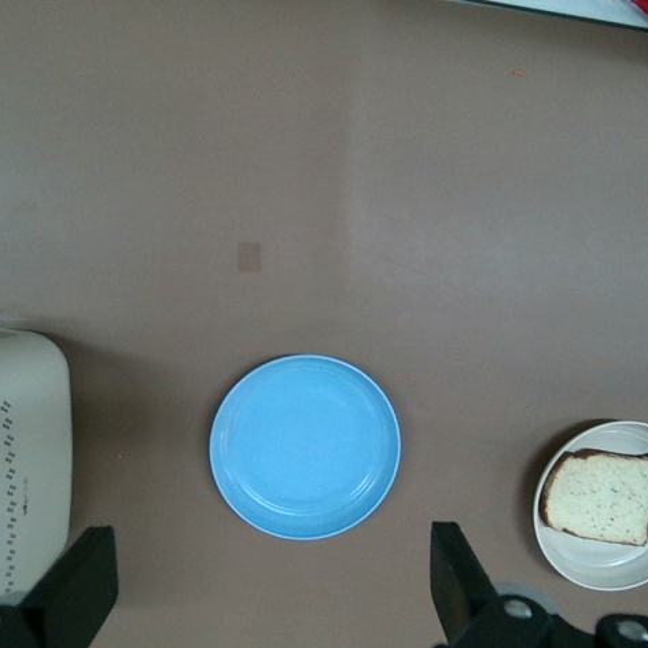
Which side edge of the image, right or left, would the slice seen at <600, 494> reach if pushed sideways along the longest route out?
left
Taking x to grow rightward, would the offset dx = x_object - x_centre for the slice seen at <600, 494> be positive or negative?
positive
